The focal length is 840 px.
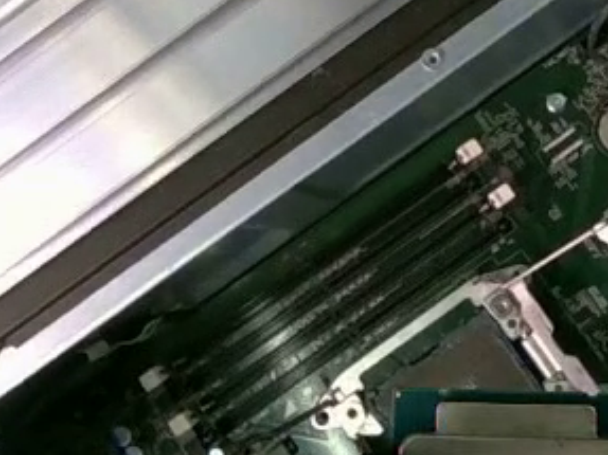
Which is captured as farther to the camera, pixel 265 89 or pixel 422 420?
pixel 265 89

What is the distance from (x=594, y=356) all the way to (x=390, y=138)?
0.393 feet

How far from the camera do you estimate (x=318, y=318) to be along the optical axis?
0.335 metres

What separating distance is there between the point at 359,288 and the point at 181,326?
0.238 ft

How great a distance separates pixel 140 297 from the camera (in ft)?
0.643

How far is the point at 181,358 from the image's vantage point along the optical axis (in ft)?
1.131

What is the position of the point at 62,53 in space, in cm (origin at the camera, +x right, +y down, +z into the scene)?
(-10.6, -7.8, 38.5)

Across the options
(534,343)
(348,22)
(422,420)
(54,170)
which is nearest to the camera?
(422,420)

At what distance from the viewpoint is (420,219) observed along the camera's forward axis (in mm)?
327

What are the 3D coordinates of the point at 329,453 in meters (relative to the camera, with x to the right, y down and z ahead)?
(0.011, 0.087, 0.335)

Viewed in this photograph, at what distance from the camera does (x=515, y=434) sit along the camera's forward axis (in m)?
0.153

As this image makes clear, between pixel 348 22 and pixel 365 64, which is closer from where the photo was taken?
pixel 365 64

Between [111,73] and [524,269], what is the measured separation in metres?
0.199

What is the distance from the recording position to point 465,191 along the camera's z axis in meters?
0.322

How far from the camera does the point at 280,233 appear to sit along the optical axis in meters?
0.333

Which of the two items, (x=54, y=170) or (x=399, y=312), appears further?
(x=54, y=170)

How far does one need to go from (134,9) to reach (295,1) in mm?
73

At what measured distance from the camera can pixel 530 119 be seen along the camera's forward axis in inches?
12.63

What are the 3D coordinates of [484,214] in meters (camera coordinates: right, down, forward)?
(0.070, -0.005, 0.320)

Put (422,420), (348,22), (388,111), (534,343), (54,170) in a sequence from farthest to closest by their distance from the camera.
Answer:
(54,170) → (348,22) → (534,343) → (388,111) → (422,420)

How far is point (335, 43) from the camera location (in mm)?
355

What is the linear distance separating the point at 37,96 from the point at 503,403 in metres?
0.293
